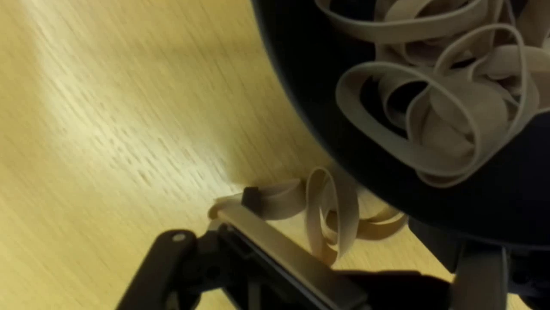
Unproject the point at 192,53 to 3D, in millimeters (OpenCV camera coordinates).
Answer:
(-38, -47, 143)

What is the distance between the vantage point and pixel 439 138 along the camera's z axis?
0.328 ft

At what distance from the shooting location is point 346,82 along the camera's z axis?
0.109m

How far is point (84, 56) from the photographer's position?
0.148m

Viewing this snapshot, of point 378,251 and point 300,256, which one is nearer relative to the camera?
point 300,256

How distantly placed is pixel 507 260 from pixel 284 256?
0.224 feet

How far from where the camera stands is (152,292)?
0.081 meters

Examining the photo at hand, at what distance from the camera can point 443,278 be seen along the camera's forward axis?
0.171 metres

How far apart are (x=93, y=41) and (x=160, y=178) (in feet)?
0.236

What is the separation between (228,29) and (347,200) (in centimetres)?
9.6

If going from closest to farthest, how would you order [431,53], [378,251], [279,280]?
[279,280] → [431,53] → [378,251]

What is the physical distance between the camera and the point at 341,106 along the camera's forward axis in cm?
10.5

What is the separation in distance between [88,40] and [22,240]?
0.131 meters

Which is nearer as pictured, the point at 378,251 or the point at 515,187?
the point at 515,187

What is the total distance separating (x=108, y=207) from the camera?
176 mm

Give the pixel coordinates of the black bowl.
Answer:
(464, 210)

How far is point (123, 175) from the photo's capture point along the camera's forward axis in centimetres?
16.8

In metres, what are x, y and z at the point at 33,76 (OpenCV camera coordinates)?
(-0.118, -0.039, 0.154)
